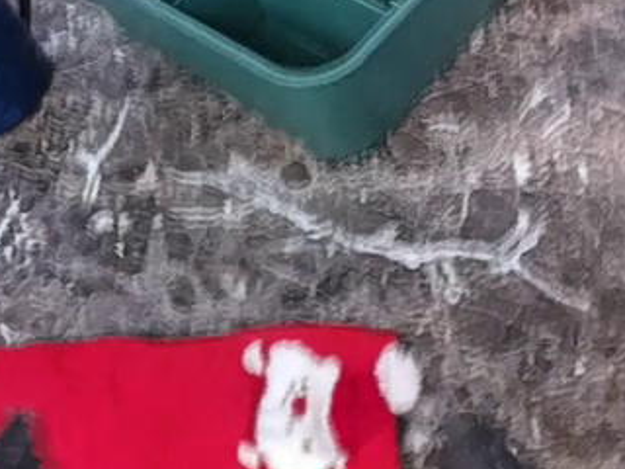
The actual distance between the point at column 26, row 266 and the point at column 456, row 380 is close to 24 cm.
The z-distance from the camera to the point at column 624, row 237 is 29 cm.
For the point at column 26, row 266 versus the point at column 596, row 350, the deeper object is the point at column 26, row 266.
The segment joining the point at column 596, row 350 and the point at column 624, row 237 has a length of 6 cm.
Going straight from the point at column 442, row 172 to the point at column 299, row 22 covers 11 cm.
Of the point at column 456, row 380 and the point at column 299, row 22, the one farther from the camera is the point at column 299, row 22.
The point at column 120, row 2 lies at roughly 34 cm from the camera.
